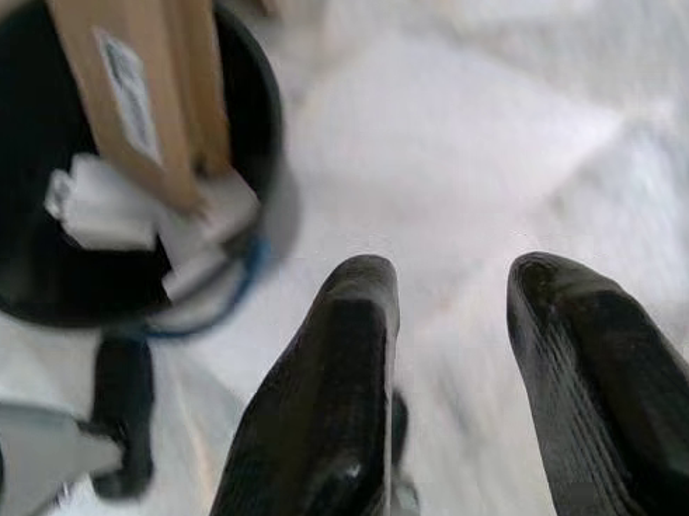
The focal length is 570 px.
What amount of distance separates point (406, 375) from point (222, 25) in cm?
43.2

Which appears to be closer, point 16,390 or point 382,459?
point 382,459

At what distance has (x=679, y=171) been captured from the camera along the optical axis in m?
0.675

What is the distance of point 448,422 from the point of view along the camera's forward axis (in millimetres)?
673

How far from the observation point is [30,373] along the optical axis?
2.349 ft

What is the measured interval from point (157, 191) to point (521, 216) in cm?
41.9

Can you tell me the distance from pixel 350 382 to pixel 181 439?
2.271 ft

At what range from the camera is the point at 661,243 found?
0.674 metres

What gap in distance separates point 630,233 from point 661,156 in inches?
4.06

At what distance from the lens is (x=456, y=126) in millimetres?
695

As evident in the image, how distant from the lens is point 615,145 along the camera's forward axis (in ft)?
2.236

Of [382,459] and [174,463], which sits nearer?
[382,459]

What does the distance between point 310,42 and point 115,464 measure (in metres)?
0.523

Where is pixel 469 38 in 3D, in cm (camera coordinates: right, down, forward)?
(15.5, -27.5, 69.8)

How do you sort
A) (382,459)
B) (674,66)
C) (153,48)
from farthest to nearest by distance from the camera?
(674,66)
(153,48)
(382,459)

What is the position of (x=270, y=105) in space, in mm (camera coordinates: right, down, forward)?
(-58, -118, 441)

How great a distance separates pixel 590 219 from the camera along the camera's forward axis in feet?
2.233

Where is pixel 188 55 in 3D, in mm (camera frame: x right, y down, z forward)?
(-114, -148, 413)

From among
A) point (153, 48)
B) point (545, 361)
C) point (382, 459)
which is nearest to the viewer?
point (382, 459)

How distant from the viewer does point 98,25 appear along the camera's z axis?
16.07 inches

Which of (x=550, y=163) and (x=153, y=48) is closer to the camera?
(x=153, y=48)

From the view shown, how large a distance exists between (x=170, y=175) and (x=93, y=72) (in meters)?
0.098

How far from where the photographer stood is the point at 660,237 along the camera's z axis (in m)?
0.674
